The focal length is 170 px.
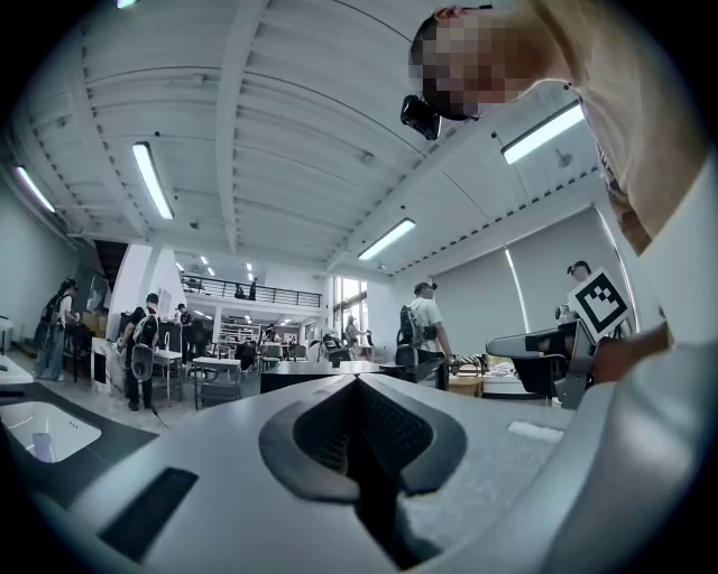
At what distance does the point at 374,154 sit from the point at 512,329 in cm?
346.5

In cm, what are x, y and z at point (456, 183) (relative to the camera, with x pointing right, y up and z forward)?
(123.5, 133.2, 176.9)

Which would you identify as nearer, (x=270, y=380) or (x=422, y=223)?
(x=270, y=380)

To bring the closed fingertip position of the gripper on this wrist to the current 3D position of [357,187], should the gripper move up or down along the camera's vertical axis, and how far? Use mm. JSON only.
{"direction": "up", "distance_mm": 1290}

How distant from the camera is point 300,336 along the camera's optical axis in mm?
5026

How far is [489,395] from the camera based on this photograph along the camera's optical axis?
2238 millimetres

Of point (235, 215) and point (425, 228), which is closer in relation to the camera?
point (235, 215)

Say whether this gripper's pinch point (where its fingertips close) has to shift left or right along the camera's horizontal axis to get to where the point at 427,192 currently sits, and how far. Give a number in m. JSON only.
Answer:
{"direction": "right", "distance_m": 0.900}

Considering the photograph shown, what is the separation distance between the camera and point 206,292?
13.769 feet

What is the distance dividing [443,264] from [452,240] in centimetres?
57.2

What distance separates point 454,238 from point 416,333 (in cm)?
226.0

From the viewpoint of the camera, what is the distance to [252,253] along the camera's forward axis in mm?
2916

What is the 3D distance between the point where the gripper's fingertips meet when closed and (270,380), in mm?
395

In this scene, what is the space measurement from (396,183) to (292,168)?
1215mm

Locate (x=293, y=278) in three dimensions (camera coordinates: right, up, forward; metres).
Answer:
(-1.887, 0.291, 4.774)

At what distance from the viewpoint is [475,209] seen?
7.095 ft

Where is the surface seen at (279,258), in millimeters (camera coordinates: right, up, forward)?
(-1556, 602, 3186)

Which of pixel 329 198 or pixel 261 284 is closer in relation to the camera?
pixel 329 198

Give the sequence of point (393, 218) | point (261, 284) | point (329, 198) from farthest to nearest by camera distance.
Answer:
1. point (261, 284)
2. point (393, 218)
3. point (329, 198)

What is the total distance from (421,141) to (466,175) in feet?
2.484

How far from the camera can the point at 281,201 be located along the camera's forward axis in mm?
2007

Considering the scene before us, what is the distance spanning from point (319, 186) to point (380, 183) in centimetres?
74.5

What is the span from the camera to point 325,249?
323.9 centimetres

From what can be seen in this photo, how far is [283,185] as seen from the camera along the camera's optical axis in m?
1.772

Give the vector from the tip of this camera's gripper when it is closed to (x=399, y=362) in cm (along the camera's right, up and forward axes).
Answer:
(14.3, -21.5, 46.5)

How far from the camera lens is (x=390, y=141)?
52.72 inches

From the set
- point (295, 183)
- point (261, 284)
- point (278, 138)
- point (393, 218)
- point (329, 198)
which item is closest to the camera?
point (278, 138)
